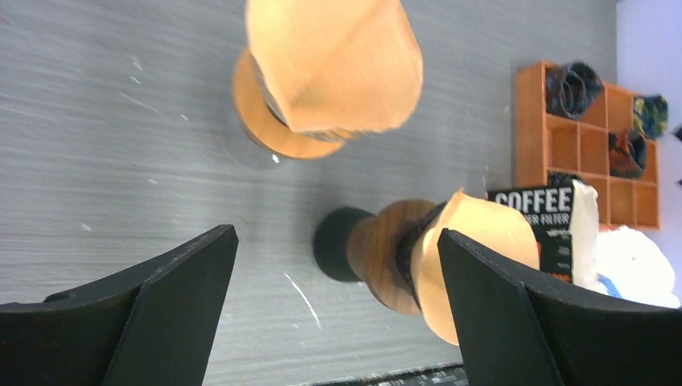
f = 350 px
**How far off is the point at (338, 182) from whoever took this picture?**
roughly 0.430 meters

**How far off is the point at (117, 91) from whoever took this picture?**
roughly 0.335 meters

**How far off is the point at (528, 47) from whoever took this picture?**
roughly 0.607 meters

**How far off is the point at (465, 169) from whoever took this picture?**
roughly 0.523 meters

